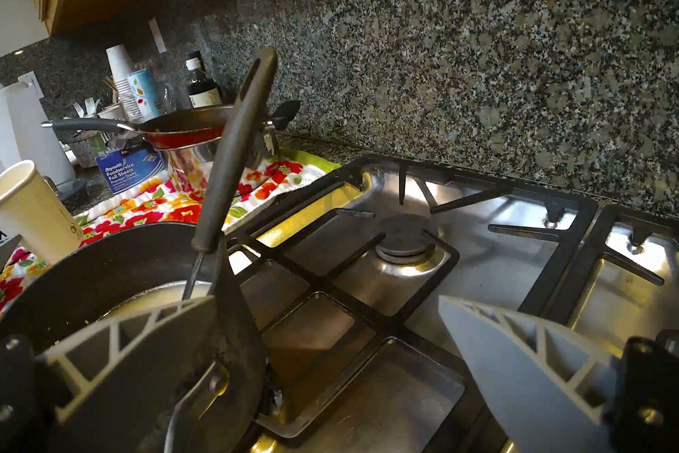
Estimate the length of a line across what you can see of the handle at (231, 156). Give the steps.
Real size ≈ 12.4 cm
Opposite edges: (197, 251), (271, 47)
Size in pixels = √((271 - 197)² + (251 - 47)²) = 217 px
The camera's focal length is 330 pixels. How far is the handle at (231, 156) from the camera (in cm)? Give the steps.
Depth = focal length × real size / size in pixels = 330 × 12.4 / 217 = 18.9 cm
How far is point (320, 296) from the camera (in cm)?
27.3
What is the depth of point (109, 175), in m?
0.603
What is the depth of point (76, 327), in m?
0.218
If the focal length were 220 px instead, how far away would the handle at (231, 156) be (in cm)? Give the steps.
Depth = focal length × real size / size in pixels = 220 × 12.4 / 217 = 12.6 cm
